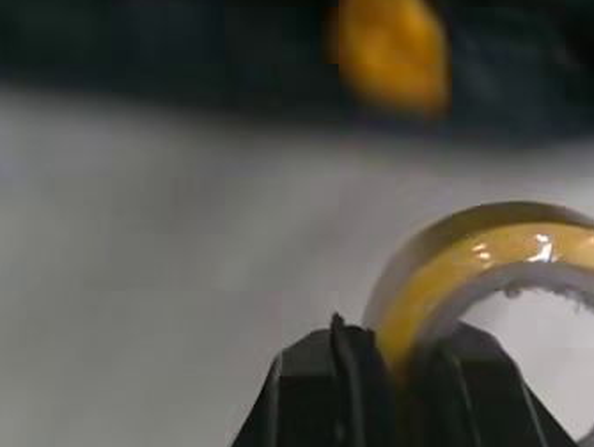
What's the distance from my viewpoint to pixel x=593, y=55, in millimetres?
Depth: 129 mm.
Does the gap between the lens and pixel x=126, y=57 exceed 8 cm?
yes
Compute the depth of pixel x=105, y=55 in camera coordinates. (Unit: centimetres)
13.1 cm.
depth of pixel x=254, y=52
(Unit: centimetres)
It's about 13.0 cm away.
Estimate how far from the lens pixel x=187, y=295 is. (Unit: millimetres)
It's 132 mm away.
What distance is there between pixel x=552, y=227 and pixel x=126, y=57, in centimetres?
Best guess: 8.3 cm.
